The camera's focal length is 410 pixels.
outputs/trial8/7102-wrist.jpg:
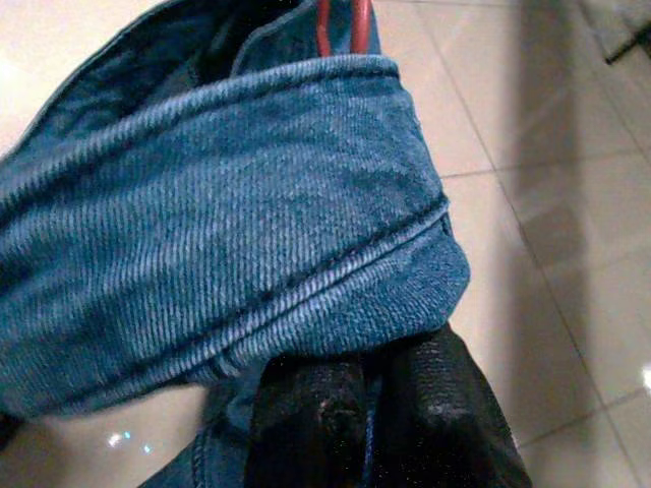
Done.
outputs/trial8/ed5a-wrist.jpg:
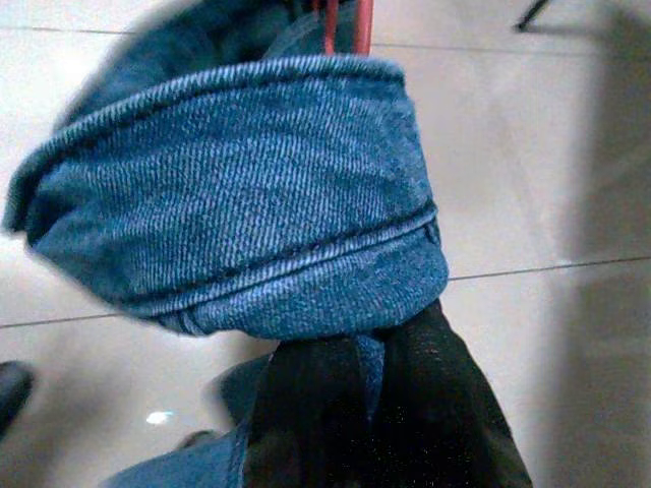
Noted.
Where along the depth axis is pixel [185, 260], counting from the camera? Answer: 67 millimetres
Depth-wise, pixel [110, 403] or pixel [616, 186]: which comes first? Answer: pixel [110, 403]
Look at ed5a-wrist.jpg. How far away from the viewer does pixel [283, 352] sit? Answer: 69 millimetres
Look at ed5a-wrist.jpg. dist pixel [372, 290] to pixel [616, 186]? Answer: 1050 millimetres
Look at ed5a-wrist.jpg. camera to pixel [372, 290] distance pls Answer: 70 millimetres
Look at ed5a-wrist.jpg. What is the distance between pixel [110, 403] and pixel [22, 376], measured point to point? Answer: 121 millimetres
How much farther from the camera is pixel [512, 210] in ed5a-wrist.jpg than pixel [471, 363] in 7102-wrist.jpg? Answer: 752 millimetres
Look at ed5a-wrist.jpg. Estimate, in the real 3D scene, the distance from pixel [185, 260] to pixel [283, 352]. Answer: 22 millimetres
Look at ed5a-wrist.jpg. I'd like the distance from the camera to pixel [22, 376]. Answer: 559 millimetres
